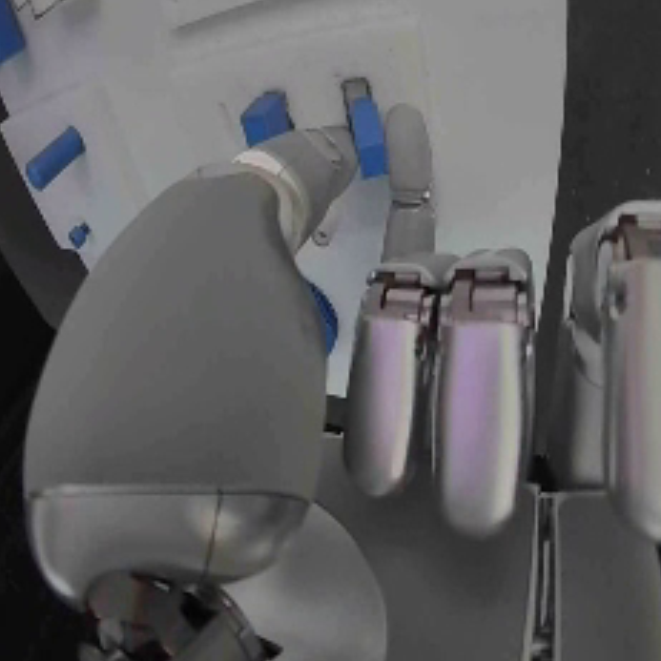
Q1. Which is closer to the camera if you compare the surface at 384,61 and the surface at 24,44? Use a full sentence.
A1. The surface at 384,61 and the surface at 24,44 differ in depth, and the closer of them is the surface at 384,61.

Q2. Which is closer to the camera if you compare the surface at 622,50 and the surface at 236,61? Use a full sentence.
A2. The surface at 622,50 and the surface at 236,61 differ in depth, and the closer of them is the surface at 622,50.

Q3. Which is closer to the camera if you compare the surface at 539,107 and the surface at 253,67? Use a full sentence.
A3. The surface at 539,107 and the surface at 253,67 differ in depth, and the closer of them is the surface at 539,107.

Q4. What depth does the camera see the surface at 333,27 at? Use a full sentence.
A4. The camera sees the surface at 333,27 at a depth of 4.8 inches.

Q5. Please estimate how far the surface at 384,61 lies from the surface at 539,107. Use a full sentence.
A5. The vector from the surface at 384,61 to the surface at 539,107 has a length of 2.2 inches.

Q6. How far are the surface at 253,67 and the surface at 236,61 from each other? Use a full sentence.
A6. The segment joining the surface at 253,67 and the surface at 236,61 has a length of 0.3 inches.

